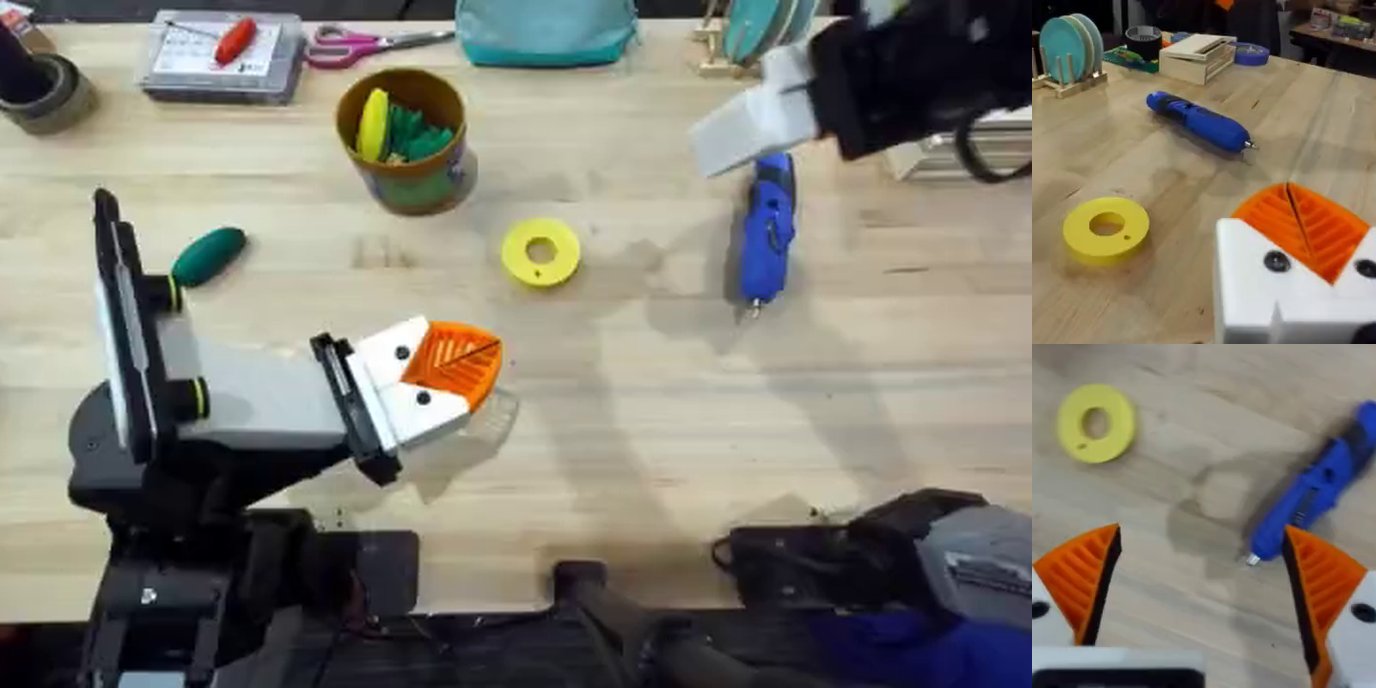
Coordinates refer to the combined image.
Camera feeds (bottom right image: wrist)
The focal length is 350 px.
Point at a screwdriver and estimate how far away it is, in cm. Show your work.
Location: (1321, 478)
Opposite edges: (1300, 472), (1335, 503)
Apparent size = sqrt((1335 - 1300)**2 + (503 - 472)**2) = 47 px
Physical size ~ 5.0 cm
Depth = focal length * physical size / apparent size = 350 * 5.0 / 47 = 37.2 cm
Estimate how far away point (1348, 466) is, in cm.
36.8
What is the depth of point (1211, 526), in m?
0.430
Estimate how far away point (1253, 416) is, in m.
0.414
